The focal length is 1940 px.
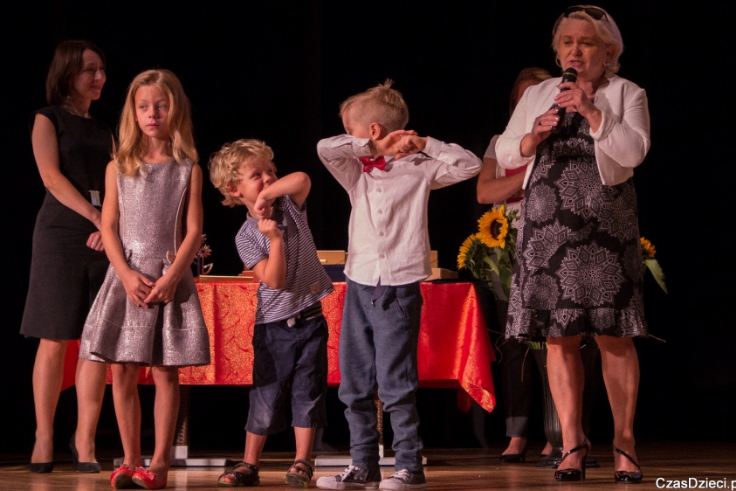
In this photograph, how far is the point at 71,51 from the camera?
6.88m

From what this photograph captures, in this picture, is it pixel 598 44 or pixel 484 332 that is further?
pixel 484 332

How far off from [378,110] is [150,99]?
0.76m

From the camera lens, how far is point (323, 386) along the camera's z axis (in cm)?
570

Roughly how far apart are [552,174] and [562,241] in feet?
0.71

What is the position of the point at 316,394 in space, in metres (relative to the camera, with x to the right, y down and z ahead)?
(-0.15, 0.43, 5.63)

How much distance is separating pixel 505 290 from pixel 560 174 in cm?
204

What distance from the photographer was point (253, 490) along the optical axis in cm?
524

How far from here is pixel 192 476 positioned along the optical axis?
243 inches

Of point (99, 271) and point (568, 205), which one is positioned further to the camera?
point (99, 271)

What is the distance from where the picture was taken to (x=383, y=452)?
7.77 m

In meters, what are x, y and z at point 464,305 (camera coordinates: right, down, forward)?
(0.35, 0.21, 6.93)

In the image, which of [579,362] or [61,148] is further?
[61,148]

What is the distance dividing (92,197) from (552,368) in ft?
6.97

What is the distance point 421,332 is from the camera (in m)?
6.85

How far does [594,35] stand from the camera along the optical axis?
528cm

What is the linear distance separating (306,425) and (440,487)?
1.59 feet

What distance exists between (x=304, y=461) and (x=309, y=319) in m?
0.44

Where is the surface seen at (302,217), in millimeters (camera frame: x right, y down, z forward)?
(-194, -82, 5754)

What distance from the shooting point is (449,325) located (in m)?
6.93

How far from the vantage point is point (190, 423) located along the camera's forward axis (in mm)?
9413
